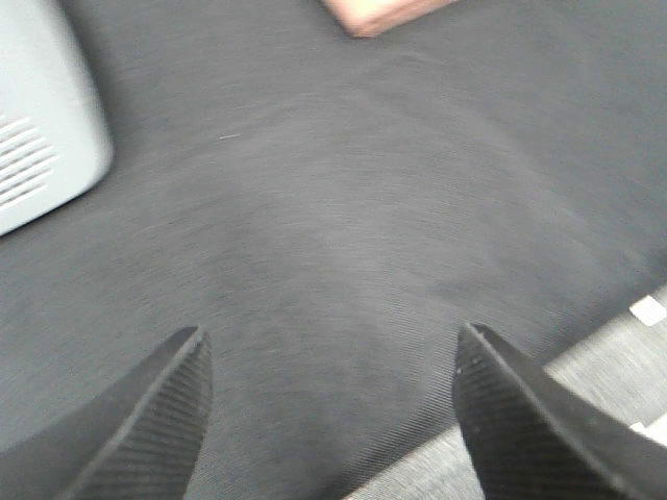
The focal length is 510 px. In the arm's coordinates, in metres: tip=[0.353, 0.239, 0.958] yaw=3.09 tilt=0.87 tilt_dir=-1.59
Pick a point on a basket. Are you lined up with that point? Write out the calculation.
Basket: at (47, 125)
Spot straight below the gripper: (333, 456)
Offset right in the image: about -0.190 m
Offset up in the image: about 0.194 m
Image right, in the arm's axes = (cos(yaw), sin(yaw)) = (cos(3.09), sin(3.09)) = (-0.999, 0.052)
Image up, in the arm's axes = (-sin(yaw), cos(yaw)) = (-0.052, -0.999)
Move = offset right * image right + offset up * image up = -0.190 * (-0.999, 0.052) + 0.194 * (-0.052, -0.999) = (0.180, -0.204) m
Goal = tip + move = (0.353, 0.239) + (0.180, -0.204) = (0.533, 0.035) m
Length of the move = sqrt(0.180^2 + (-0.204)^2) = 0.272 m
Lined up (within 0.02 m)? 0.272 >= 0.02, so no
